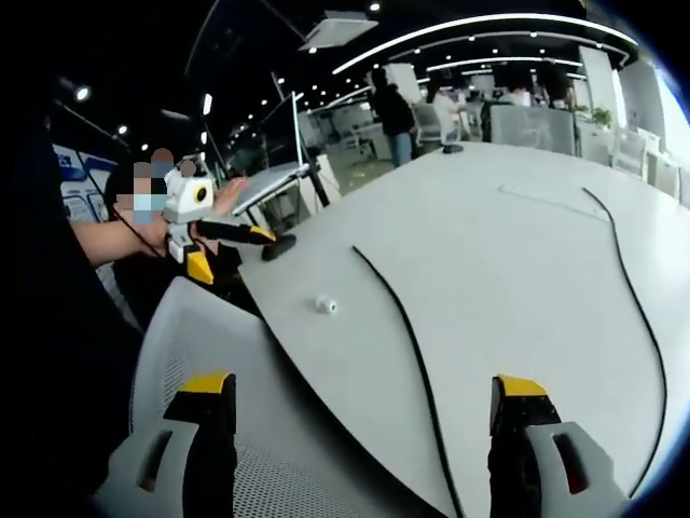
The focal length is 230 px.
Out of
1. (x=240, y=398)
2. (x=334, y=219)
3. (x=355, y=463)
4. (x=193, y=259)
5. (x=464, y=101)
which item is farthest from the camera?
(x=464, y=101)

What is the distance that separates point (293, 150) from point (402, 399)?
0.677 meters

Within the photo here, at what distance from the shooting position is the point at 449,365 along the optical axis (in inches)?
8.28

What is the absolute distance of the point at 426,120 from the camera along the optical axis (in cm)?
245.1

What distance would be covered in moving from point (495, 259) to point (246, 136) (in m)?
4.906

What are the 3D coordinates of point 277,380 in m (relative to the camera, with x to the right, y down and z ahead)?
(-0.102, 0.148, 0.262)

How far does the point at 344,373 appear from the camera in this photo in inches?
9.61

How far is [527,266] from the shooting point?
26.8 cm

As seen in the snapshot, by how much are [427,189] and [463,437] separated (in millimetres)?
582

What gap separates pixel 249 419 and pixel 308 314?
187mm

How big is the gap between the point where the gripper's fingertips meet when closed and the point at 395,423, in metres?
0.109

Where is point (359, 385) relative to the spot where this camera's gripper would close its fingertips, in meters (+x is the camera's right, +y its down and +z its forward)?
(0.001, 0.067, 0.101)

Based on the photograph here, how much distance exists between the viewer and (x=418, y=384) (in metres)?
0.206

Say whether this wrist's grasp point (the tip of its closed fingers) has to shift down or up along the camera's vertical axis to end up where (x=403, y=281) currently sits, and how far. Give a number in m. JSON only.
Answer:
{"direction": "up", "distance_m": 0.042}

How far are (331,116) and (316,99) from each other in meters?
0.556

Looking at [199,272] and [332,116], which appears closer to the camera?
[199,272]

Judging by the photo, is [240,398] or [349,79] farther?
[349,79]

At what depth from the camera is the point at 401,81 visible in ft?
10.717

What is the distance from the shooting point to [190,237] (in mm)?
279

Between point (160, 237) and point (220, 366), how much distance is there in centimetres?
20.6

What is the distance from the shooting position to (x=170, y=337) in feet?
0.646

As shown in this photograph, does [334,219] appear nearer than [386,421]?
No

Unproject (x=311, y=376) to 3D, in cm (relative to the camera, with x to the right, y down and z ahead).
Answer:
(-5.4, 13.2, 25.3)

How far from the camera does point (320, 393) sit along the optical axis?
23.0 centimetres

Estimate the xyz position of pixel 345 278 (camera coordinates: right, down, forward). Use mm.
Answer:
(-16, 18, 384)

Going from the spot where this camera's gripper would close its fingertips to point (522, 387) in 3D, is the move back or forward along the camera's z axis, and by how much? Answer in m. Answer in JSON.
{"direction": "back", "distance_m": 0.052}

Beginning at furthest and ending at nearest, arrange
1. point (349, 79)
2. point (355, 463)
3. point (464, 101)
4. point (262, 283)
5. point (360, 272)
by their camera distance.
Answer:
point (349, 79)
point (464, 101)
point (262, 283)
point (360, 272)
point (355, 463)
